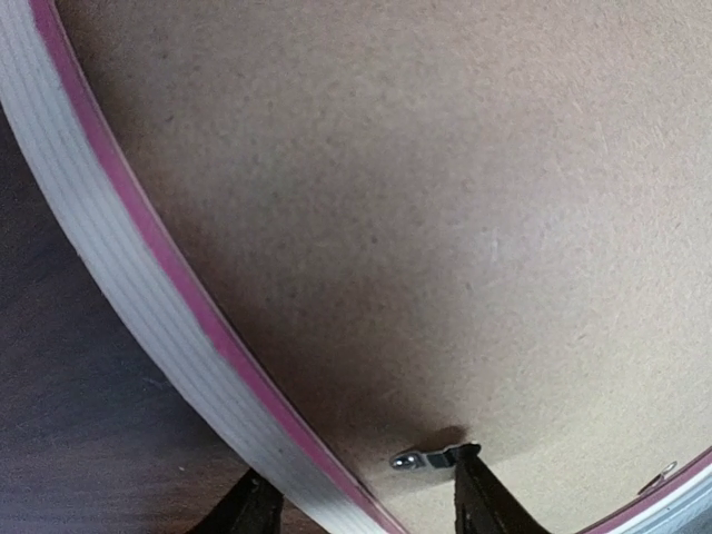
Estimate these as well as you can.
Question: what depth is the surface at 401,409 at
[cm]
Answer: 8.2 cm.

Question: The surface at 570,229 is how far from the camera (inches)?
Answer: 2.6 in.

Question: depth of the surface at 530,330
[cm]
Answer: 7.5 cm.

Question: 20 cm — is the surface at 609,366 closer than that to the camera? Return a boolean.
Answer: True

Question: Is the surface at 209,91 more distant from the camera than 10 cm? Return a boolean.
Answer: False

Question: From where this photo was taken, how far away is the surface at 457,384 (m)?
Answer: 0.080 m.

